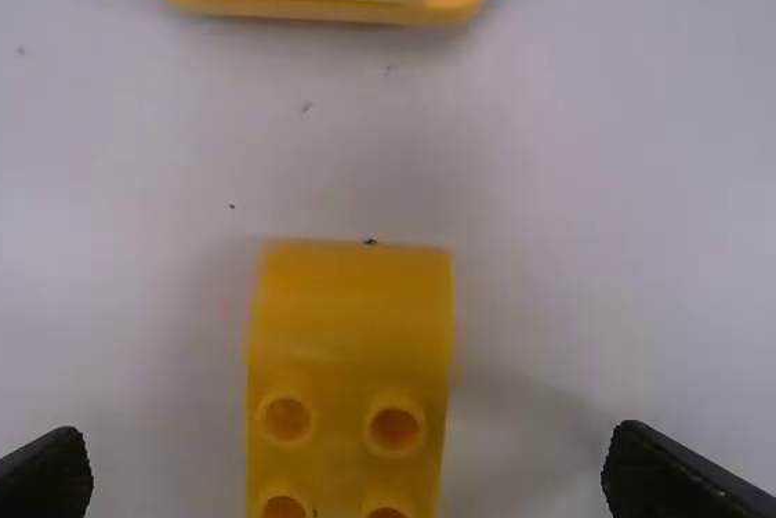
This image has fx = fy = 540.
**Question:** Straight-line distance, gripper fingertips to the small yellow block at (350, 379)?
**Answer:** 22 millimetres

